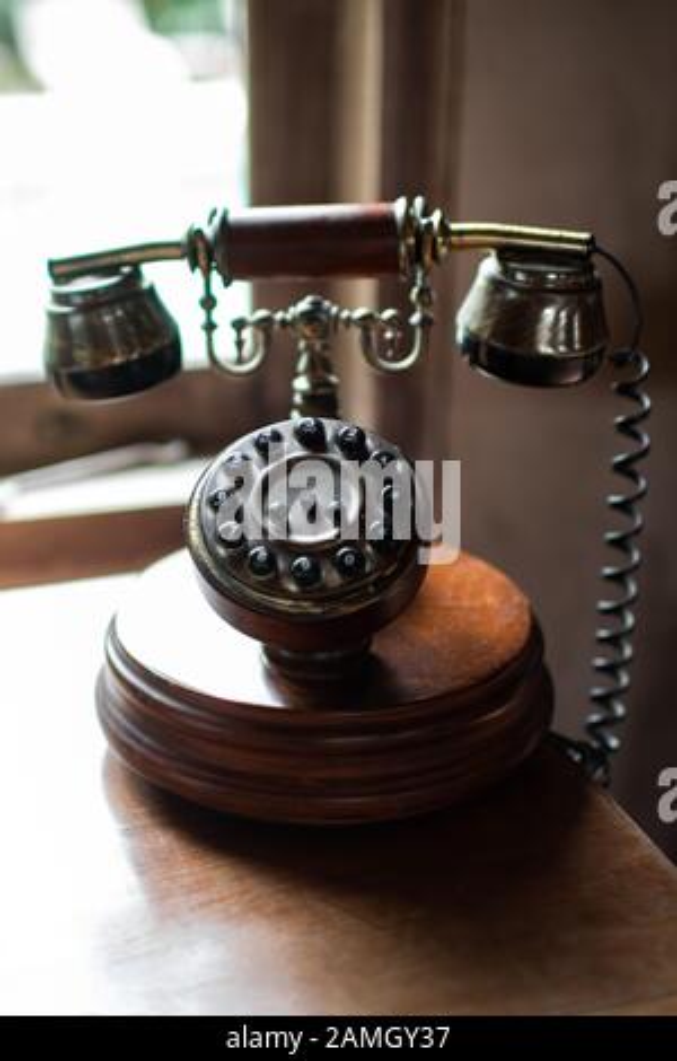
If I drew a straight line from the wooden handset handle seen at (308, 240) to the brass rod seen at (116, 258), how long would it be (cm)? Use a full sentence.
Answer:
The straight-line distance between the wooden handset handle seen at (308, 240) and the brass rod seen at (116, 258) is 9.4 centimeters.
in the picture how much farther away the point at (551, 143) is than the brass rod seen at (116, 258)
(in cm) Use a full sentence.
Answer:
The depth of the point at (551, 143) exceeds that of the brass rod seen at (116, 258) by 17.7 centimeters.
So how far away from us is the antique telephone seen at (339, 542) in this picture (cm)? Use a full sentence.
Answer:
The distance from the camera to the antique telephone seen at (339, 542) is 88.2 centimeters.
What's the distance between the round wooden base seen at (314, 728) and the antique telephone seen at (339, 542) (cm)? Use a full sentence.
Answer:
distance from the round wooden base seen at (314, 728) to the antique telephone seen at (339, 542) is roughly 8.1 centimeters
